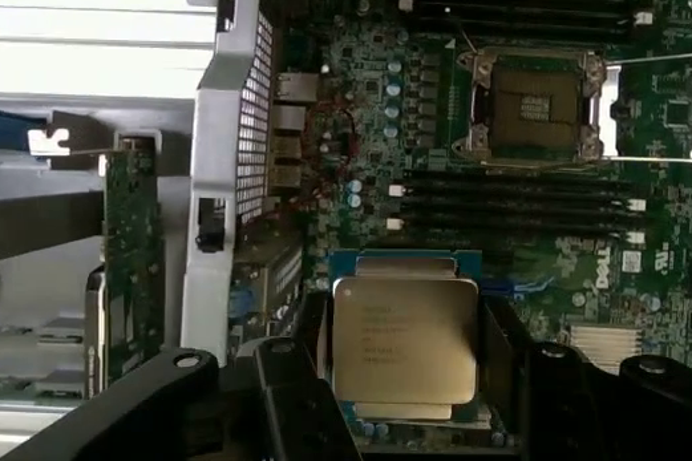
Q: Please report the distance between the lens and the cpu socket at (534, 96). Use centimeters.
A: Maybe 34.0 cm.
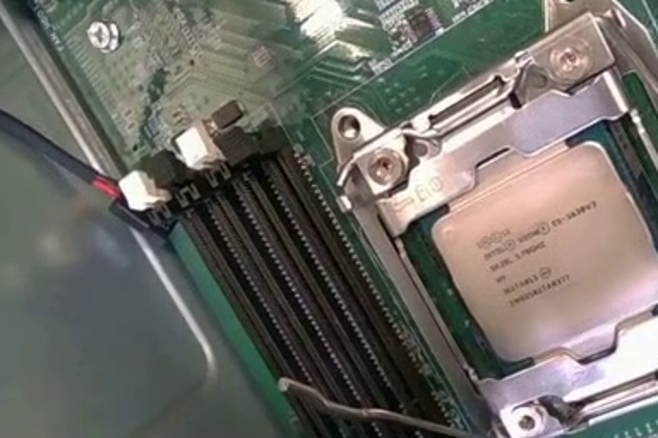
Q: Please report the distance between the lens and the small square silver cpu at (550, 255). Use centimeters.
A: Maybe 15.0 cm.
